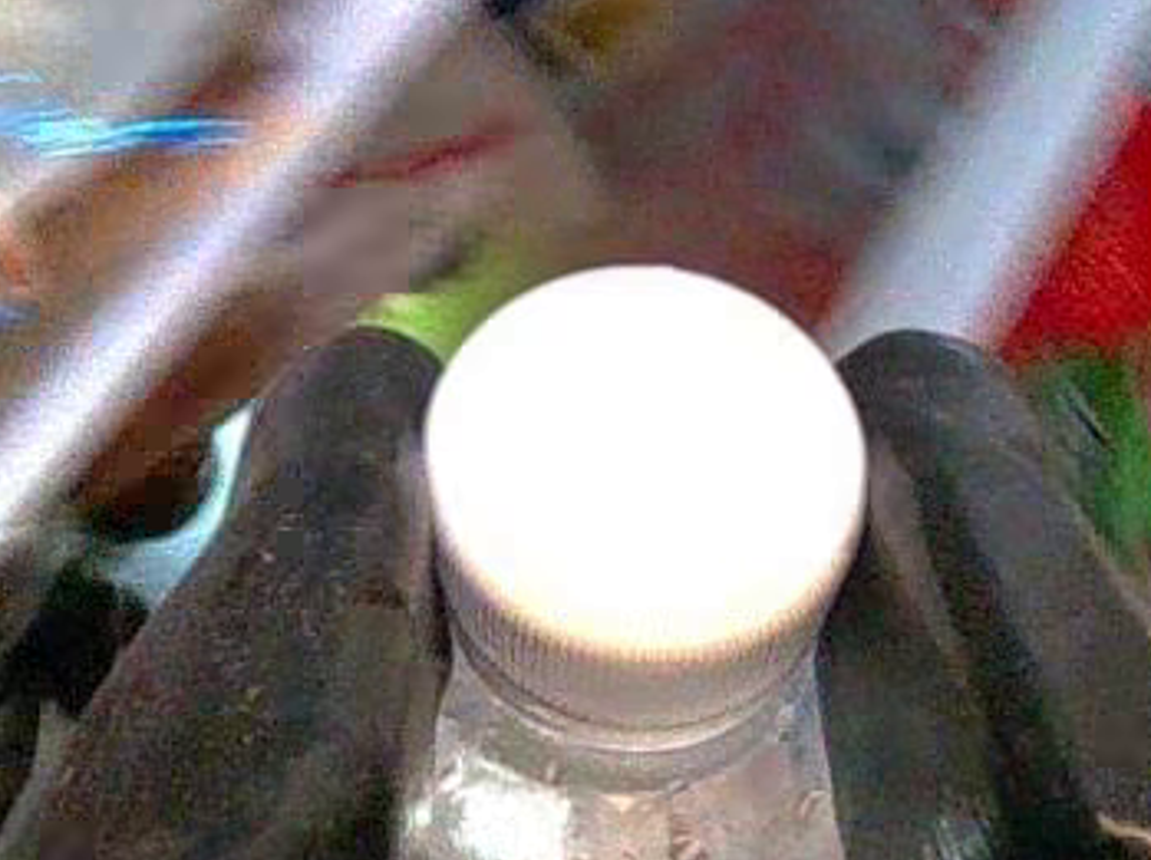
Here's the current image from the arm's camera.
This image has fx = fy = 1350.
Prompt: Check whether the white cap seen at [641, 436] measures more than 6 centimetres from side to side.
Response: No.

